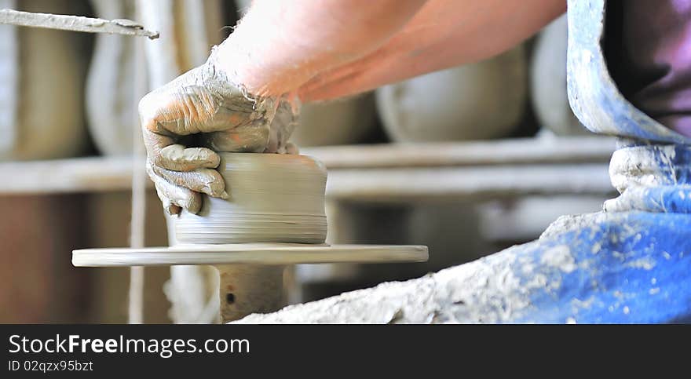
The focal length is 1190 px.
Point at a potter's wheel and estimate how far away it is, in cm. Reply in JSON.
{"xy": [248, 256], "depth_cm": 105.9}
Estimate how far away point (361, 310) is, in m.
0.948
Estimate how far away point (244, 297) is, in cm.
115.6
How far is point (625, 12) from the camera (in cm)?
100.1
